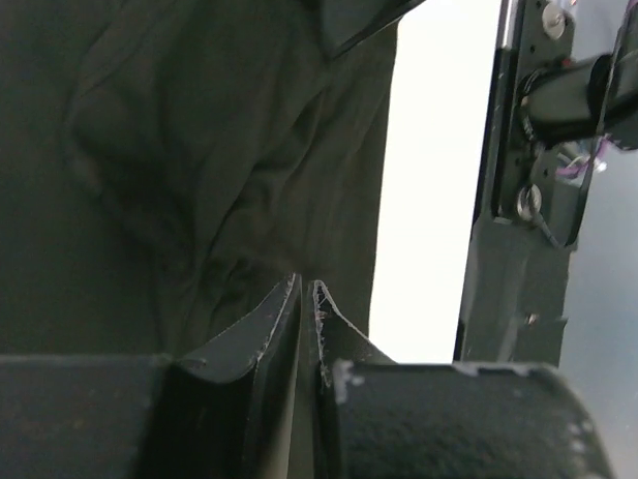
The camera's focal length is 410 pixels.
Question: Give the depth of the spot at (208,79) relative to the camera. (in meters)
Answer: 0.223

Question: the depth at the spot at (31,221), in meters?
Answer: 0.195

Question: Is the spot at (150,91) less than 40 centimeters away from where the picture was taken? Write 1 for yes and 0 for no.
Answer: 1

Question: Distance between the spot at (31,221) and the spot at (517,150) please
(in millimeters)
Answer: 350

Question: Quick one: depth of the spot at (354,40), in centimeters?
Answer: 21.9

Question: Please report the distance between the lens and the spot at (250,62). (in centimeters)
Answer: 23.5

